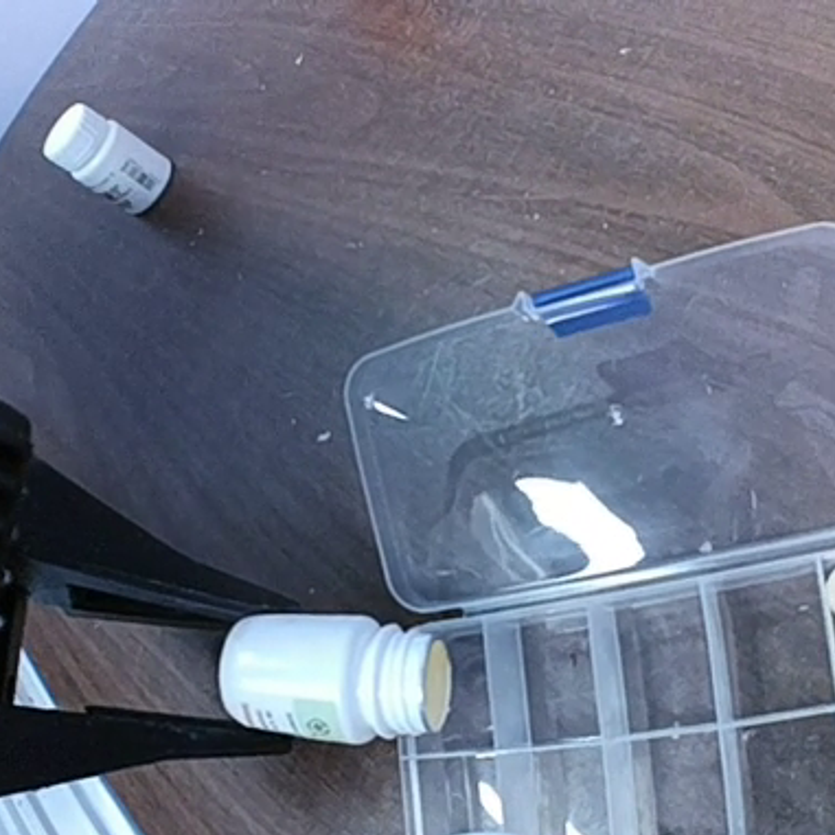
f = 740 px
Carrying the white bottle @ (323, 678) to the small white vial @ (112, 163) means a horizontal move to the left in the frame.
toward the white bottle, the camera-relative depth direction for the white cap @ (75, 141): closer
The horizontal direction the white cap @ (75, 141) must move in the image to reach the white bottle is right.
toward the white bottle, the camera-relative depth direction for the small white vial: closer
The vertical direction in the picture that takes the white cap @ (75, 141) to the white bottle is down.
